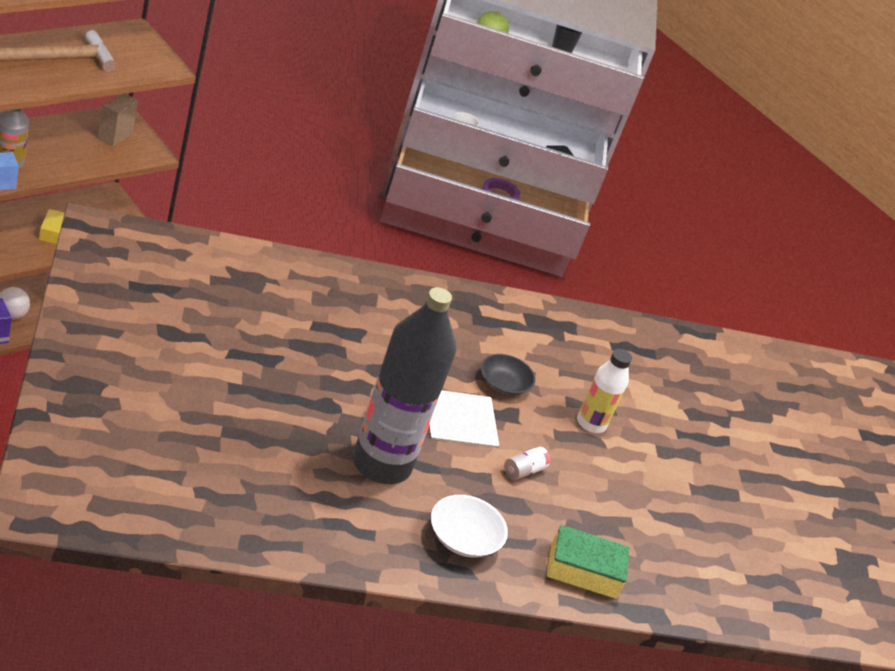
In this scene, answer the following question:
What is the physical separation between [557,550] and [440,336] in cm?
34.0

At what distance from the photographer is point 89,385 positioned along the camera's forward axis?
2.13 meters

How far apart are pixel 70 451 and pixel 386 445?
42.0cm

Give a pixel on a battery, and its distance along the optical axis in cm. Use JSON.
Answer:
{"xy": [527, 463], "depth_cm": 220.9}

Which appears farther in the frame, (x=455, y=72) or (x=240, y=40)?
(x=240, y=40)

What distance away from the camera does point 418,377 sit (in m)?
2.02

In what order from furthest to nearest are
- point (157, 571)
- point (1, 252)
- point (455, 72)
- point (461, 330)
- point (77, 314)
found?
point (455, 72) → point (1, 252) → point (461, 330) → point (77, 314) → point (157, 571)

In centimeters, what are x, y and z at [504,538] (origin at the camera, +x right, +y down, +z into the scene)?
(7.8, 27.5, 208.4)

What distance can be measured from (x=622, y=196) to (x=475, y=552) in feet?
8.55

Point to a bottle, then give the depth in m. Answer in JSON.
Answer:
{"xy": [406, 392], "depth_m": 2.035}

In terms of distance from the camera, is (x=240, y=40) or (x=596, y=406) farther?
(x=240, y=40)

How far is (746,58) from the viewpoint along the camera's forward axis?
519.0 cm

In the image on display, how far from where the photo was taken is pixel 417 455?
214.0cm

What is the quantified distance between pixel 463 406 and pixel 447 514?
0.24 meters

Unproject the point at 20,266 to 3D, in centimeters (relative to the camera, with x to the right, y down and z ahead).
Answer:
(-89.9, -14.6, 324.3)

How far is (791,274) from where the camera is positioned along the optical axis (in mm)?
4475

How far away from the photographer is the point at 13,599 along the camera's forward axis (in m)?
2.88

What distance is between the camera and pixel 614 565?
208.8cm

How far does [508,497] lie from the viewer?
7.187ft
